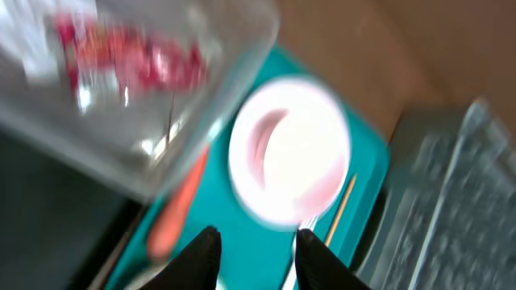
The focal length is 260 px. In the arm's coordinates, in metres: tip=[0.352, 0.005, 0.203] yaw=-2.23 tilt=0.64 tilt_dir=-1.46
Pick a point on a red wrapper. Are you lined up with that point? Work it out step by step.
Red wrapper: pixel (138, 55)
Where the gripper would land, going straight down: (170, 174)
Gap right in the image ≈ -0.028 m
Gap up in the image ≈ 0.111 m
Image right, in the arm's axes = (cos(yaw), sin(yaw)) = (cos(-2.23), sin(-2.23)) = (-0.612, -0.790)
Image up, in the arm's axes = (-sin(yaw), cos(yaw)) = (0.790, -0.612)
Move = gap right * image right + gap up * image up = -0.028 * (-0.612, -0.790) + 0.111 * (0.790, -0.612) = (0.105, -0.046) m
Goal = tip + move = (0.352, 0.005) + (0.105, -0.046) = (0.457, -0.041) m
Distance to move = sqrt(0.105^2 + (-0.046)^2) = 0.115 m
Lined up (within 0.02 m)? 0.115 >= 0.02, so no
